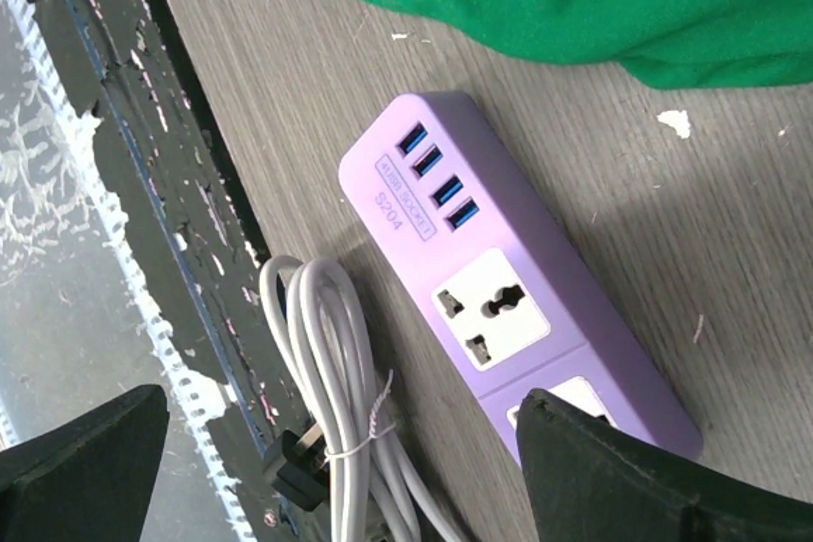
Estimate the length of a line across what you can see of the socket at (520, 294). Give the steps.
Real size: about 5.6 cm
Edge pixels: (444, 347), (579, 255)
Apparent size = sqrt((579 - 444)^2 + (347 - 255)^2) = 163 px
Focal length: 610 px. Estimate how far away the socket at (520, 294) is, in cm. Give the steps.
Distance from the camera = focal length * real size / apparent size = 610 * 5.6 / 163 = 21.0 cm
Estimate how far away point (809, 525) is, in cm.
6.1
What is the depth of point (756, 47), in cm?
14.5
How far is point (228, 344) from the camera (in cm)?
35.7
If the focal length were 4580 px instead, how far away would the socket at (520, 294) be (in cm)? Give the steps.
Distance from the camera = focal length * real size / apparent size = 4580 * 5.6 / 163 = 157.3 cm
